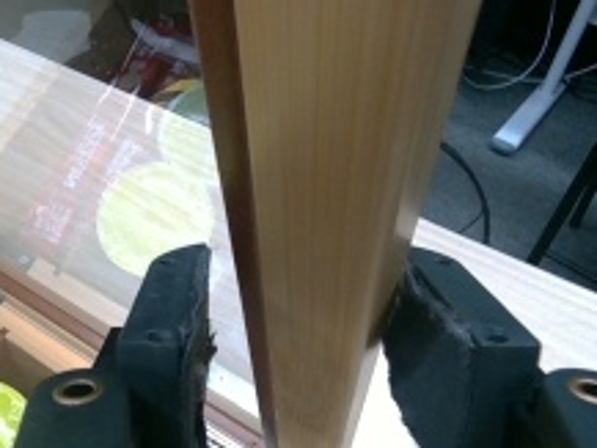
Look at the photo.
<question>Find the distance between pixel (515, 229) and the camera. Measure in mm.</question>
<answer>approximately 1449 millimeters</answer>
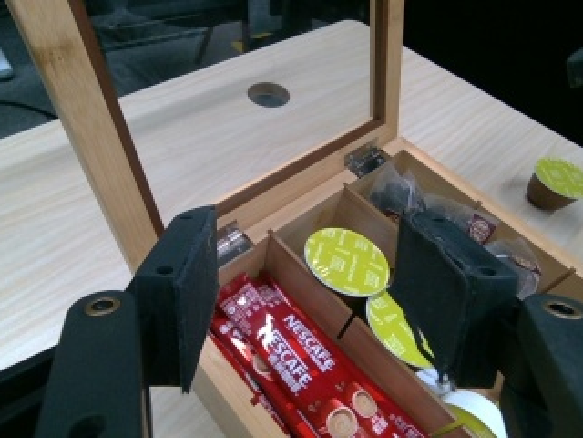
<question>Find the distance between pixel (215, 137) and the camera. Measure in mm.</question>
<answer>approximately 219 millimeters</answer>
